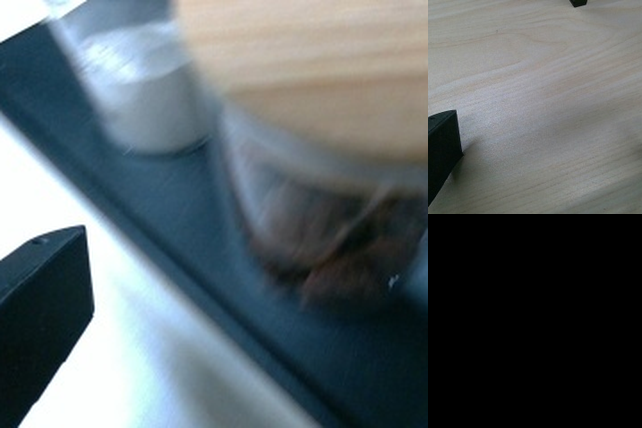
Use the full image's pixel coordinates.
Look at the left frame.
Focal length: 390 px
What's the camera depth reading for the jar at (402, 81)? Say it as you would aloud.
Five centimetres
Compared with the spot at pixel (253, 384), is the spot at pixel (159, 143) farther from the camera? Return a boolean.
True
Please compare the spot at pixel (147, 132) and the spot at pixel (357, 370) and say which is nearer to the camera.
The spot at pixel (357, 370)
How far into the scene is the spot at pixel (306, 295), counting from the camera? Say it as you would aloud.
Eleven centimetres
